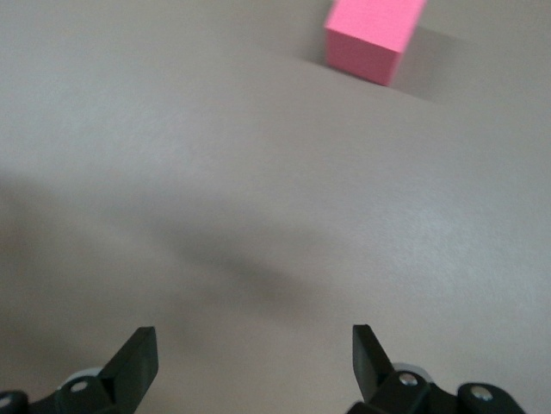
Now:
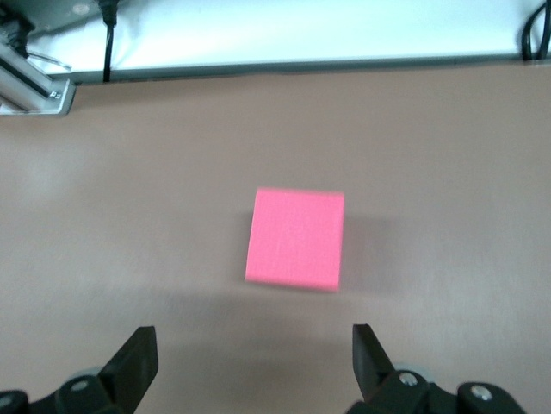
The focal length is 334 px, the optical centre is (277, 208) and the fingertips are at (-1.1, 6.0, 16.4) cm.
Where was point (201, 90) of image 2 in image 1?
out of view
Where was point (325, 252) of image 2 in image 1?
[398, 20]
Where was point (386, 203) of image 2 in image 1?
[459, 23]
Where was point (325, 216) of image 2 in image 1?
out of view
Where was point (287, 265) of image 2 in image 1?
[364, 23]
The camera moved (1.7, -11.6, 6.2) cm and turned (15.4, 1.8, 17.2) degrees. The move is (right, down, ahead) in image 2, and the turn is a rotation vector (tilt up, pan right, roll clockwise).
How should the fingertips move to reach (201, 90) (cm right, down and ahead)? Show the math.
Match in image 1: out of view, so can't triangulate
Depth ≈ 33.5 cm
Right of the camera = (x − centre x) × depth ÷ focal length = (201 − 277) × 33.5 ÷ 334 = -7.6 cm
Down from the camera = (y − centre y) × depth ÷ focal length = (90 − 208) × 33.5 ÷ 334 = -11.8 cm
Offset = (right, down, depth) − fingertips = (-7.6, -11.8, 33.5) − (-1.1, 6.0, 16.4) = (-6.5, -17.8, 17.1) cm
Is that point where the fingertips would close? no
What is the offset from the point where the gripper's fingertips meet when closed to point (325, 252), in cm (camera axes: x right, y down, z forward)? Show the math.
Match in image 1: (398, 20)
Lens distortion: small
Without the rotation = (398, 20) rotated by (-15.4, -1.8, -17.2) degrees = (333, 103)
Disparity in y = 103 − 252 = -149 px
Pixels from centre = 103 − 208 = -105 px
Depth = (focal length × move down − pixels from centre × move ahead) ÷ disparity = (334 × (-11.6) − (-105) × 6.2) ÷ (-149) = (-3874.4 − (-651)) ÷ (-149) = -3223.4 ÷ (-149) = 21.6 cm
Right of the camera = (x − centre x) × depth ÷ focal length = (325 − 277) × 21.6 ÷ 334 = 3.1 cm
Down from the camera = (y − centre y) × depth ÷ focal length = (252 − 208) × 21.6 ÷ 334 = 2.8 cm
Offset = (right, down, depth) − fingertips = (3.1, 2.8, 21.6) − (-1.1, 6.0, 16.4) = (4.2, -3.2, 5.2) cm
Is that point where the fingertips would close? no
